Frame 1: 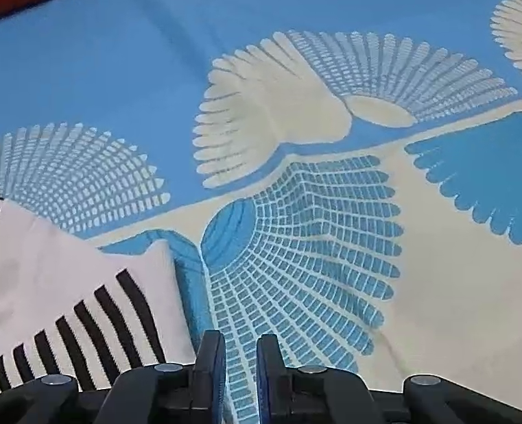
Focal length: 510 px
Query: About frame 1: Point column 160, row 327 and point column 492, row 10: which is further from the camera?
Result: point column 492, row 10
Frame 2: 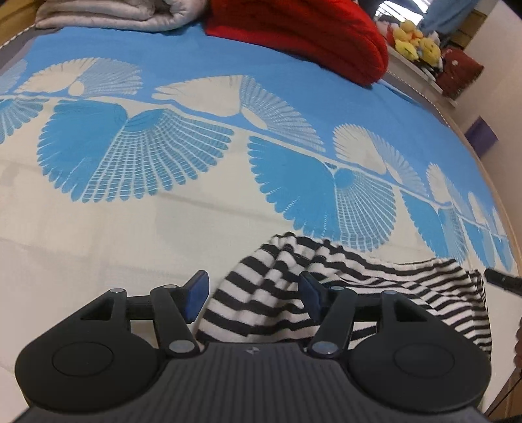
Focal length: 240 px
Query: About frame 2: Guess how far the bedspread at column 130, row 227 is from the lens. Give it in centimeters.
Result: 19.1 cm
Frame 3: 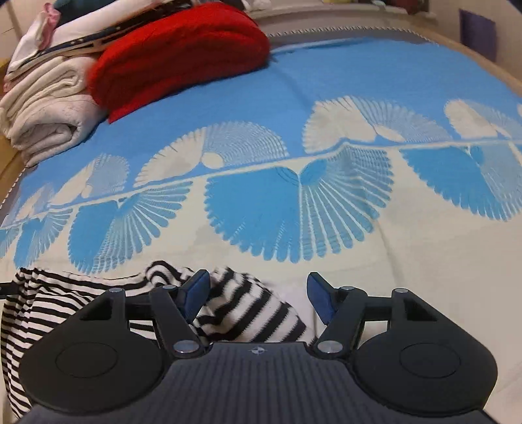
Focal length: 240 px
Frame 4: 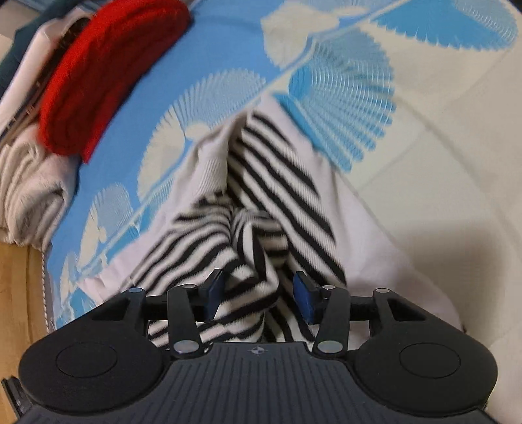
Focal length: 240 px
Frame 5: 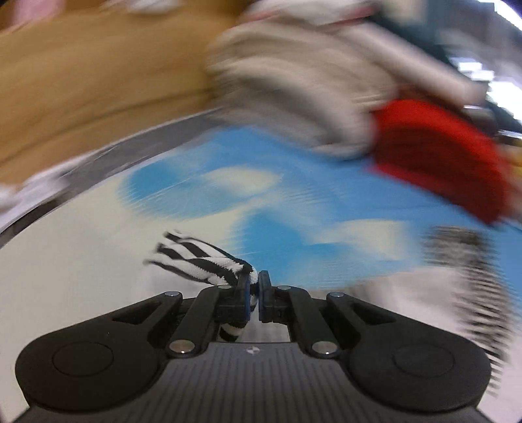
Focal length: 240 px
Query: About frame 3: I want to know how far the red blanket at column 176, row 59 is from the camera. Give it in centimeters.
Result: 54.6 cm
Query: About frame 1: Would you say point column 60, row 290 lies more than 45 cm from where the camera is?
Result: no
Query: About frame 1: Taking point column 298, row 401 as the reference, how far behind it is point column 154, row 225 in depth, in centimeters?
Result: 23.3 cm
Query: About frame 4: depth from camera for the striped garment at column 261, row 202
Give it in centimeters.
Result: 20.5 cm
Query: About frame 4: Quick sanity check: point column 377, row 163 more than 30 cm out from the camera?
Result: no
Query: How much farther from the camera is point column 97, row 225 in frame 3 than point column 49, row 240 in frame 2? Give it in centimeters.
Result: 19.4 cm
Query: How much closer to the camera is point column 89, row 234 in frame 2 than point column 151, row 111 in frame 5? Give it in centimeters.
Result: 49.4 cm
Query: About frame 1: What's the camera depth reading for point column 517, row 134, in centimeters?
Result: 34.1 cm
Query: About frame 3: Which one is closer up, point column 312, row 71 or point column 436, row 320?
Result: point column 436, row 320
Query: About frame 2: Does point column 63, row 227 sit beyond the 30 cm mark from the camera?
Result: no
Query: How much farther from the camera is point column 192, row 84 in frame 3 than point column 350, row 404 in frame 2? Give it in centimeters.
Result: 61.5 cm
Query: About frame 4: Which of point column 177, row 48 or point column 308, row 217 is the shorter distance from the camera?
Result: point column 308, row 217
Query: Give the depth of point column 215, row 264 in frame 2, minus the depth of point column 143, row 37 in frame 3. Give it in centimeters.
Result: -26.7 cm
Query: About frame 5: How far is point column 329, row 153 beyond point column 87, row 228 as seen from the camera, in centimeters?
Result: 31.4 cm
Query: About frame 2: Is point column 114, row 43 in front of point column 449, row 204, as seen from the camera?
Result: yes
